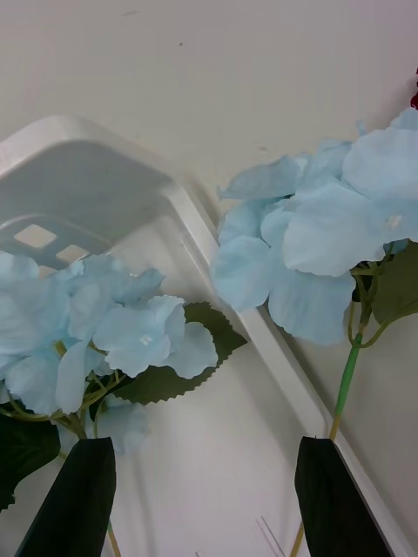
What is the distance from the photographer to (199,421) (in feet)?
0.764

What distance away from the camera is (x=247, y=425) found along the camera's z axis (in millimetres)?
229

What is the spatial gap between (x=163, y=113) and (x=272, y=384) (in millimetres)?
219

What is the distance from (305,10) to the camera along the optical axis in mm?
262

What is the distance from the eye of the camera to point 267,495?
223 mm

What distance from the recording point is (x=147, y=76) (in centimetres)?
27.1

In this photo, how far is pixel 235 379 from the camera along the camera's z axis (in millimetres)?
233

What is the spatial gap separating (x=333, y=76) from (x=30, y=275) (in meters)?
0.253

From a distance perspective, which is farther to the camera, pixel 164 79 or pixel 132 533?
pixel 164 79

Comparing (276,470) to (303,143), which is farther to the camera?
(303,143)

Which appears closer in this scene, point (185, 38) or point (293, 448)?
point (293, 448)

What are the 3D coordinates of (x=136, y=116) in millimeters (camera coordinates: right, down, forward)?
(-56, -129, 269)

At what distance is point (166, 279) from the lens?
246mm

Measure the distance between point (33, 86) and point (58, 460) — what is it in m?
0.295

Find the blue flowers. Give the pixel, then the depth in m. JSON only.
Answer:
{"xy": [104, 340], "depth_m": 0.154}

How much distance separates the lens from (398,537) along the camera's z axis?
8.59 inches

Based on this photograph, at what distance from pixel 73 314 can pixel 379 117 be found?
0.249m

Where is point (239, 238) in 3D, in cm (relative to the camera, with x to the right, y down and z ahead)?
(1.3, -1.7, 14.4)
